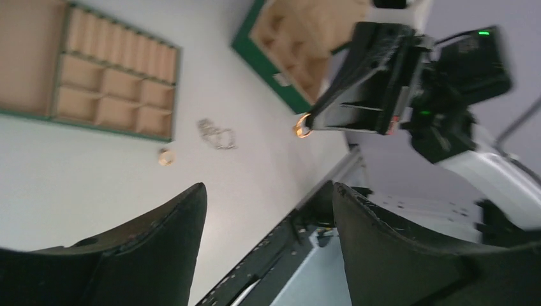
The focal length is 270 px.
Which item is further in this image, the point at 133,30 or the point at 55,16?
the point at 133,30

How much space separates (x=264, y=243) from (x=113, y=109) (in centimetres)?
36.8

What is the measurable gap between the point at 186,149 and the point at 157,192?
0.085m

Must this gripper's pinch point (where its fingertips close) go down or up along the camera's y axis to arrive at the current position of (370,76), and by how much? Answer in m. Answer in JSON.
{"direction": "up", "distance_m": 0.089}

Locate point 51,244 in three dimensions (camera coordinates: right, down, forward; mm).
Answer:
(-259, 106, 319)

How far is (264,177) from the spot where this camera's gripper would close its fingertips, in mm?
435

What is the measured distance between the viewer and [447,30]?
2.124ft

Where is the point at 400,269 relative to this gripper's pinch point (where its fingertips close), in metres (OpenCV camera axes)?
(0.035, 0.012, -0.079)

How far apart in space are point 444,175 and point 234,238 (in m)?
0.652

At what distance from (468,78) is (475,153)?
0.355 feet

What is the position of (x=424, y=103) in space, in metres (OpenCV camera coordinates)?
(0.180, -0.060, 0.321)

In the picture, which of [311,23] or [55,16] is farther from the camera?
[311,23]

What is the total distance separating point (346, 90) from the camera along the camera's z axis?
0.787 feet

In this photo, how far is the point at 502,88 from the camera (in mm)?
275

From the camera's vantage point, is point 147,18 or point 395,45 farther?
point 147,18

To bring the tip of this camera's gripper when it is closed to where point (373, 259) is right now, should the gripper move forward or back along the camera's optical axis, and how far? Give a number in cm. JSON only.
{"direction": "back", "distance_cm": 6.0}

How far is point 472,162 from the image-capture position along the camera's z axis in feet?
1.127

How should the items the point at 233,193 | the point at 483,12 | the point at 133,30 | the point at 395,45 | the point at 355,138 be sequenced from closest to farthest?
the point at 395,45
the point at 133,30
the point at 233,193
the point at 483,12
the point at 355,138

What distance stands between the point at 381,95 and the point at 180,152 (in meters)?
0.320

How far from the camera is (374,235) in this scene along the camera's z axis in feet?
0.287

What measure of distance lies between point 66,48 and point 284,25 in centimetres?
45.2

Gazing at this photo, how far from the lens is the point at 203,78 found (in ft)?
1.622

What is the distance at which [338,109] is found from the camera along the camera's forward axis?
0.245 meters

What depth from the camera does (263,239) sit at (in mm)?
564

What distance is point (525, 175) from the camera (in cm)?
35.9

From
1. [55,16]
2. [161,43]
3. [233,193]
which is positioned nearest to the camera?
[55,16]

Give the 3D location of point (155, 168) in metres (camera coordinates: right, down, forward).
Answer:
(-0.177, 0.022, 0.416)
